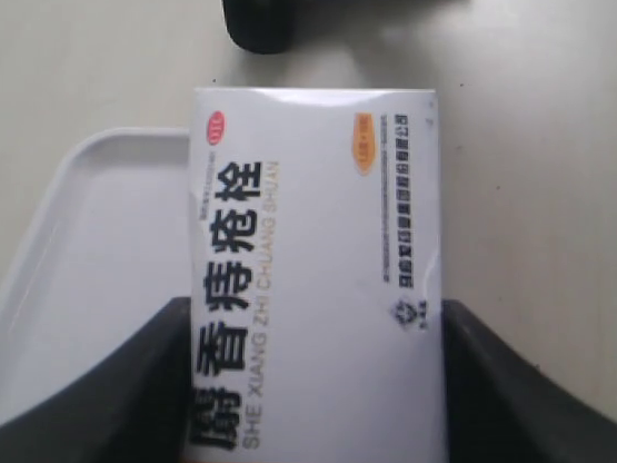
Q: Relative to the box @ <318, 274>, how far back does the spot at <543, 346> sit?
a) 26 mm b) 262 mm c) 55 mm d) 120 mm
A: d
Q: If I drew a straight line from the spot at <349, 396> to the box @ <318, 274>, how long would it be?
a) 29 mm b) 17 mm c) 10 mm
A: a
Q: Give me the depth of the spot at <73, 360>.
a) 119 mm b) 251 mm
A: b
Q: Tell me if the spot at <308, 69> is beyond 190 mm from the camera.
a) Yes b) No
A: a
Q: If I'm looking through this camera, how far away is the spot at <349, 396>?
a) 39 mm b) 162 mm c) 80 mm
A: c
